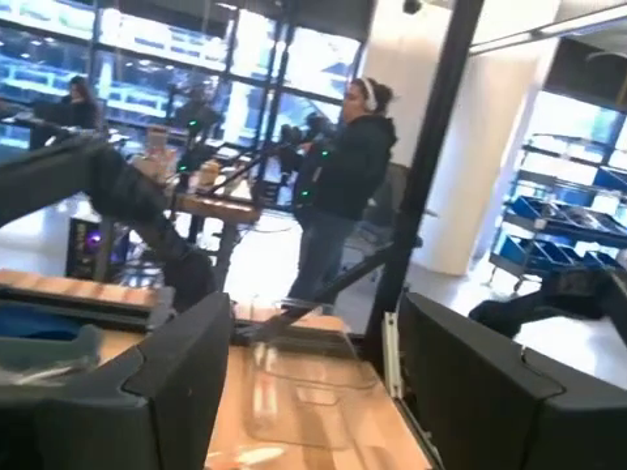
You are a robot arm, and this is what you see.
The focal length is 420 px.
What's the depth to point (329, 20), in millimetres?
Depth: 4221 mm.
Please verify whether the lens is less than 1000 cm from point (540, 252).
Yes
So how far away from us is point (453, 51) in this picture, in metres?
Roughly 0.696 m.
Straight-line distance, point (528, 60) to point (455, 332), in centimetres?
That's roughly 472.0 cm.
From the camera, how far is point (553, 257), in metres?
Approximately 4.323 m.
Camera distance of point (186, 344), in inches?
The camera is 2.8 in from point (186, 344).
